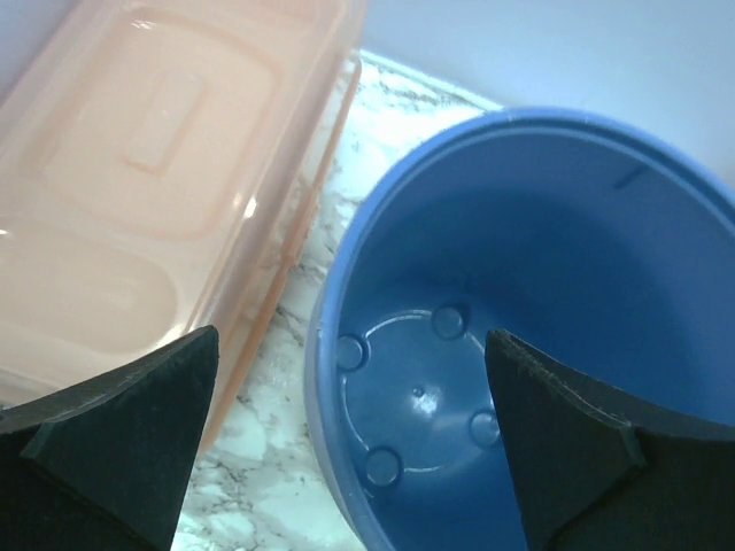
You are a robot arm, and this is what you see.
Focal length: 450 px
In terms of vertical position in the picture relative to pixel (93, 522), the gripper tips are further up.
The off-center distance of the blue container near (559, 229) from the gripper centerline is 13.5 cm right.
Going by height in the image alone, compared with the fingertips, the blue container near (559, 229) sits higher.
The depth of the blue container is 30.4 cm.
